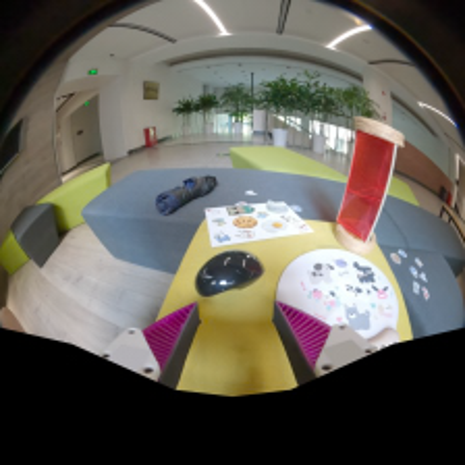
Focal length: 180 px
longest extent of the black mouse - 9.3 centimetres
